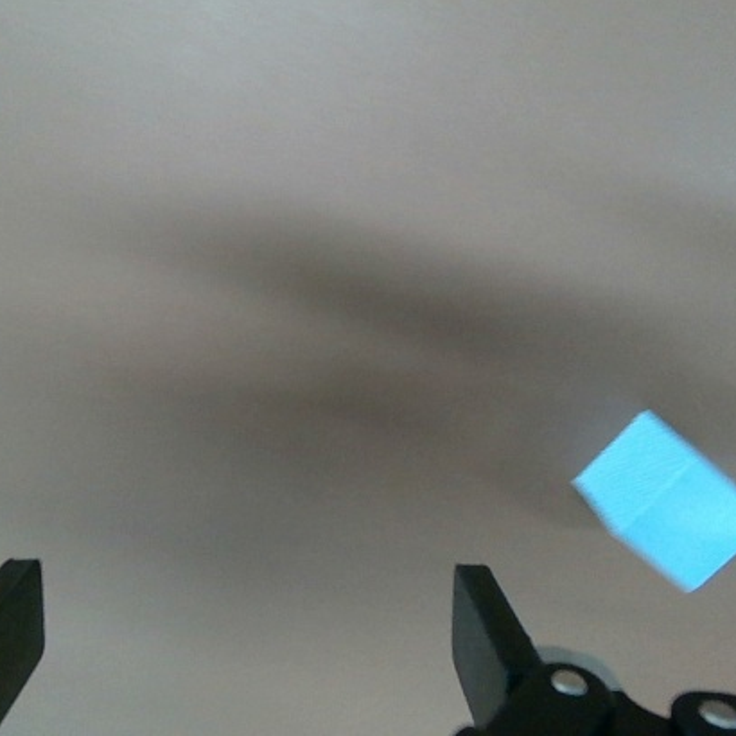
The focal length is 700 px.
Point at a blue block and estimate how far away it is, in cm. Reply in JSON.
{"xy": [661, 498], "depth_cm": 36.6}
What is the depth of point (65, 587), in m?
0.447
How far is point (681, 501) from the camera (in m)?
0.362
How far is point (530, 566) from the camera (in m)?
0.443
